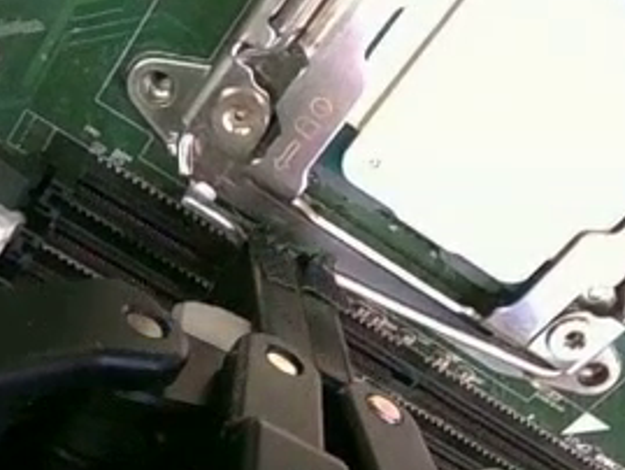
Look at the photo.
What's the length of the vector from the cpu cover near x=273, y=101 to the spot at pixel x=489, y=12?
About 0.033 meters.
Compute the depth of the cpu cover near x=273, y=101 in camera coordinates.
About 0.143 meters.
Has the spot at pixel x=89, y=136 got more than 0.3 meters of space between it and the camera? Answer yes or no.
No.
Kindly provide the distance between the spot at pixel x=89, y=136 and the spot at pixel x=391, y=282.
About 0.057 meters.
